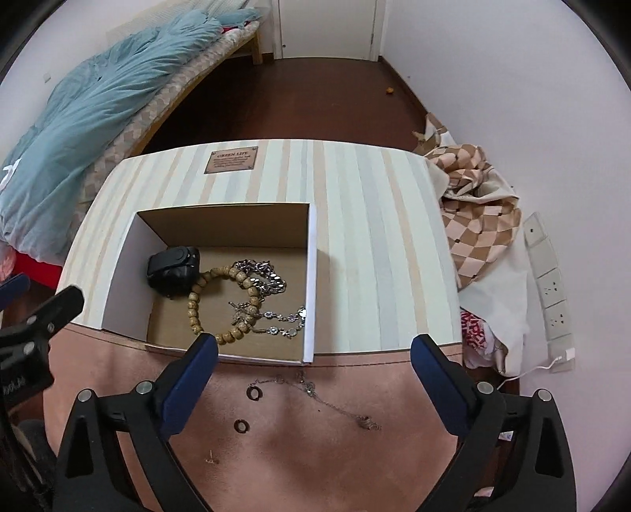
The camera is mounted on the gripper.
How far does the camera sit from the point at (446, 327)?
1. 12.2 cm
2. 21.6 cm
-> 2
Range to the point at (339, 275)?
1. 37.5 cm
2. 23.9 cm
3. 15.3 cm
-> 2
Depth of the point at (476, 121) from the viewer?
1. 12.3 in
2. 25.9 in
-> 2
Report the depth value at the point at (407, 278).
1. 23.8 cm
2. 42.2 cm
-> 1
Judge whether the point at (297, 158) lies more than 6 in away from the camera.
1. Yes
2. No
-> 1
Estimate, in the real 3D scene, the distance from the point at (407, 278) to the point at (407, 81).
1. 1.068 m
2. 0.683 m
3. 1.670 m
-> 3
